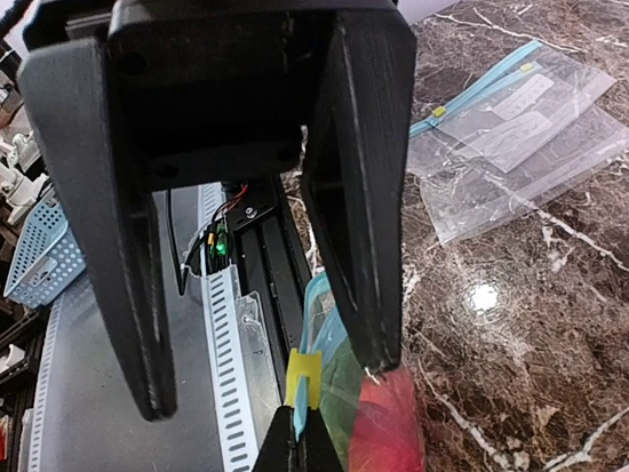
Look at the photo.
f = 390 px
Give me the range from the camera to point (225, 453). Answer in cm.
30.2 centimetres.

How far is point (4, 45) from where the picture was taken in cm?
45.7 centimetres.

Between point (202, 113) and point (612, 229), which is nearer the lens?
Point (202, 113).

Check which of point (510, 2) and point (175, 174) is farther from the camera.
Point (510, 2).

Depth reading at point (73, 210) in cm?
6.2 centimetres.

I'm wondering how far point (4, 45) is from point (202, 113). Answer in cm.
66.4 centimetres.

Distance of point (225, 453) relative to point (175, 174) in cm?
28.0 centimetres.

